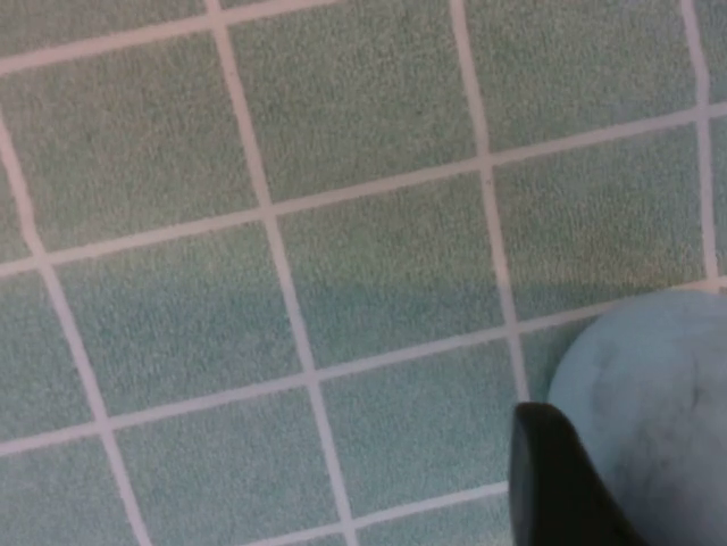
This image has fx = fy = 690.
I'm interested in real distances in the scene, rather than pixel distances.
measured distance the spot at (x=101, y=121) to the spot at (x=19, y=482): 9.5 cm.
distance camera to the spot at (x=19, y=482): 18.0 cm.
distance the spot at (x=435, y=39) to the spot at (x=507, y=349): 8.1 cm.
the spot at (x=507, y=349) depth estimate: 18.3 cm.
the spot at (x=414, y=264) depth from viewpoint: 17.7 cm.
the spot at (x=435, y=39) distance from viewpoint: 16.7 cm.
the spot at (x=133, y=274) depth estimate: 17.1 cm.
